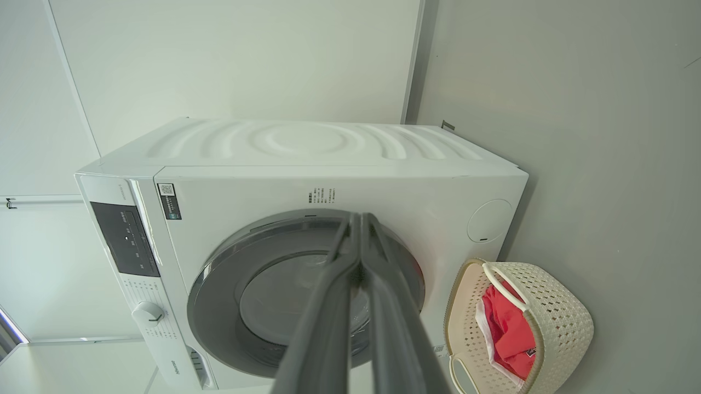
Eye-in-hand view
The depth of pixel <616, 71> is 396 millimeters.
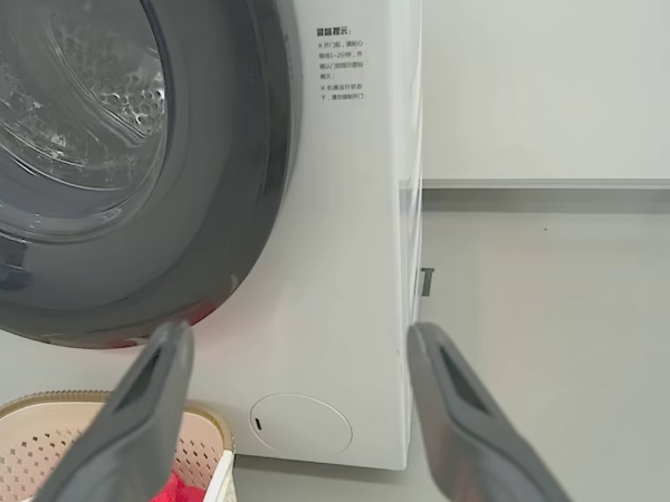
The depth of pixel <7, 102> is 468 millimeters.
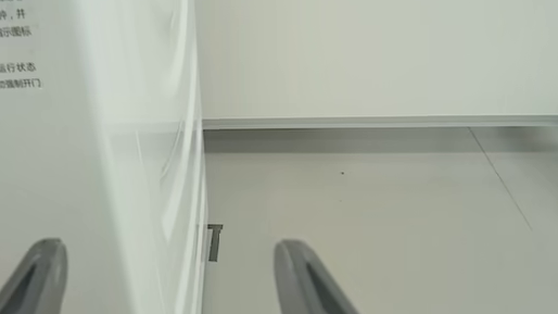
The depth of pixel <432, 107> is 944 millimeters.
